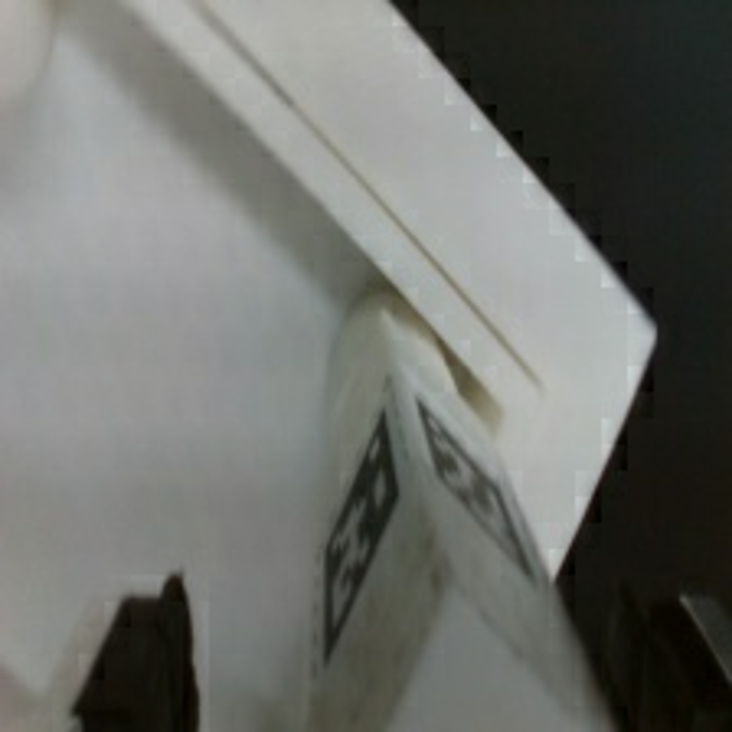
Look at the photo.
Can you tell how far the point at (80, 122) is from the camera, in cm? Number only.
13.4
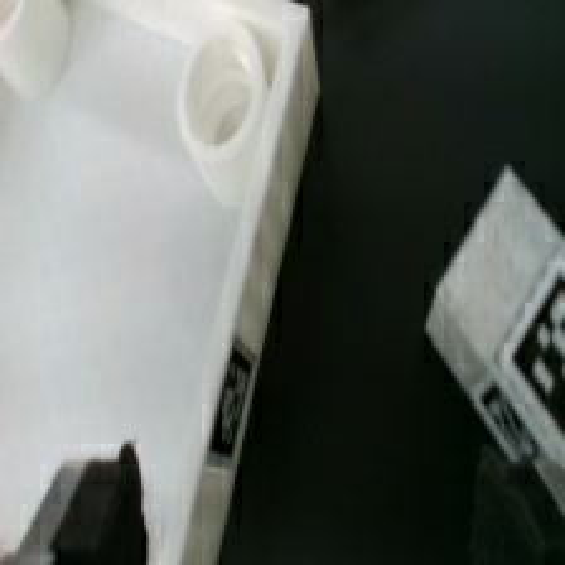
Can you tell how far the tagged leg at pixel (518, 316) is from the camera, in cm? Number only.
11.0
